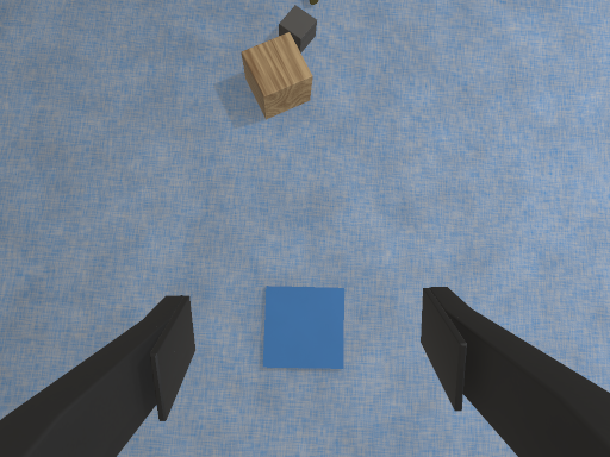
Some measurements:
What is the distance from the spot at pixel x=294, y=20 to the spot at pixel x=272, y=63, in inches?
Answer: 3.1 inches
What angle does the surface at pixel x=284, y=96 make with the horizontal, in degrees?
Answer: 90°
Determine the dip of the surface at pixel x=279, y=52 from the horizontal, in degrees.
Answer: 0°
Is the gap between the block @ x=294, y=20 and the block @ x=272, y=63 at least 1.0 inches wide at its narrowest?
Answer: nope
